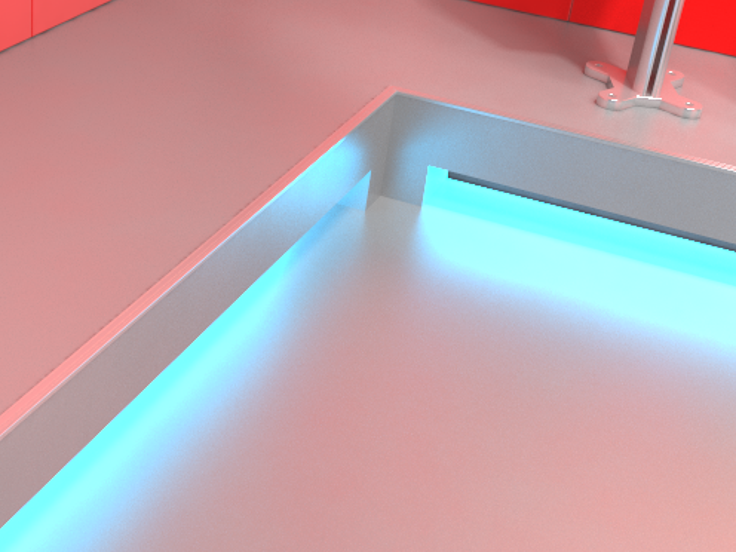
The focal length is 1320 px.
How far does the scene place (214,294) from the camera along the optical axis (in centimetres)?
220

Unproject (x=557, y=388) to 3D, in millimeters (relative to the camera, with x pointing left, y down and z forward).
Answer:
(-337, 202, 2392)

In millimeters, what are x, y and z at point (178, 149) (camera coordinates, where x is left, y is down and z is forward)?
(359, -241, 2492)

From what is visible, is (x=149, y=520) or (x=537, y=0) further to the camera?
(x=537, y=0)

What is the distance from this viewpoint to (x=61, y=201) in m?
2.23

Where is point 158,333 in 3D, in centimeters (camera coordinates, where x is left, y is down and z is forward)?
(32, 9, 202)

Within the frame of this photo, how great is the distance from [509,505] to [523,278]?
79 cm

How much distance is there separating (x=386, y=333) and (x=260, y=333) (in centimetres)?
24

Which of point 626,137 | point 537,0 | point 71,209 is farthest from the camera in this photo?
point 537,0

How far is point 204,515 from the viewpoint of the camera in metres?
1.93

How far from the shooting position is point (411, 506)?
6.64ft

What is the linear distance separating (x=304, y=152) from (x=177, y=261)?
542 mm

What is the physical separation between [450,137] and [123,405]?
3.95ft

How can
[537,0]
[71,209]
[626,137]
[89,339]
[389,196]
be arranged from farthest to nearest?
[537,0] → [389,196] → [626,137] → [71,209] → [89,339]

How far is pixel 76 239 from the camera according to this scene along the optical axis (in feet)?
6.94

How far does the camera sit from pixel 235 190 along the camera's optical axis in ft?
7.74

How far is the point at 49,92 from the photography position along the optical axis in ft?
8.75

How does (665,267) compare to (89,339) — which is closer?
(89,339)

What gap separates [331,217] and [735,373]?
91cm

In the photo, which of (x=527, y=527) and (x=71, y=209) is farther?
(x=71, y=209)

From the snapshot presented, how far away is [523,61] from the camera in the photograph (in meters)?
3.21

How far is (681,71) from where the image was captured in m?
3.28

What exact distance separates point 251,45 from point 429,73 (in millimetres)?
417
